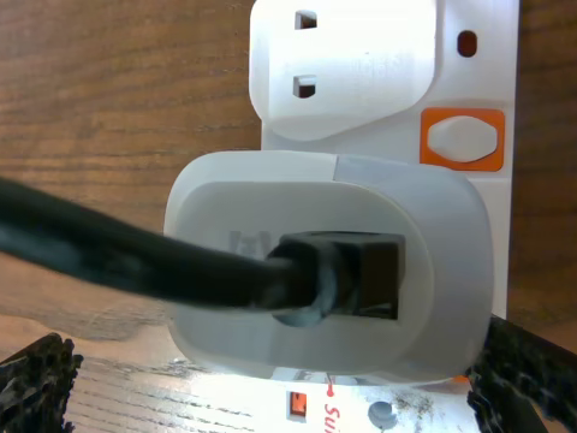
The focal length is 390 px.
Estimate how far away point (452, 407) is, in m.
0.099
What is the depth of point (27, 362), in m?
0.079
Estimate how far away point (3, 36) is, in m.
0.174
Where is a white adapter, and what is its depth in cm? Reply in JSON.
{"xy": [382, 83], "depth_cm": 9.7}
